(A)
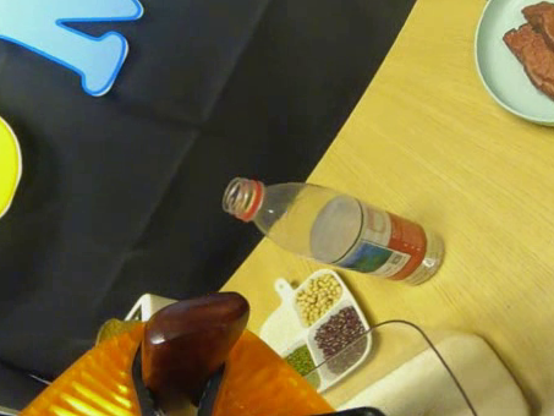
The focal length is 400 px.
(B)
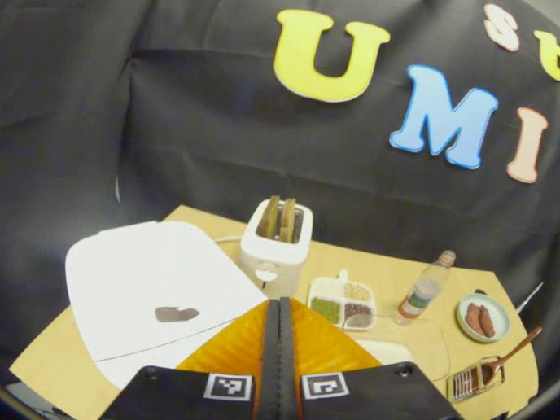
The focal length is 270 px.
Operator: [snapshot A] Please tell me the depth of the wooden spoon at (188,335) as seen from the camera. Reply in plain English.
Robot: Along the camera's viewing axis, the wooden spoon at (188,335) is 9.1 cm out.
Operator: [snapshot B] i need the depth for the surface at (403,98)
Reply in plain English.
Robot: The camera's distance to the surface at (403,98) comes out to 66.8 cm.
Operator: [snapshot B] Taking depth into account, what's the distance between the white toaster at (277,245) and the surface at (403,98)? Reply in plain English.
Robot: The white toaster at (277,245) and the surface at (403,98) are 62.4 cm apart.
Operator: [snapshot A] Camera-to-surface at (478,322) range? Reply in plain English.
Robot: The camera sees the surface at (478,322) at a depth of 29.1 cm.
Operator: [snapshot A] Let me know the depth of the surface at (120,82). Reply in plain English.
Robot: The camera's distance to the surface at (120,82) comes out to 53.5 cm.
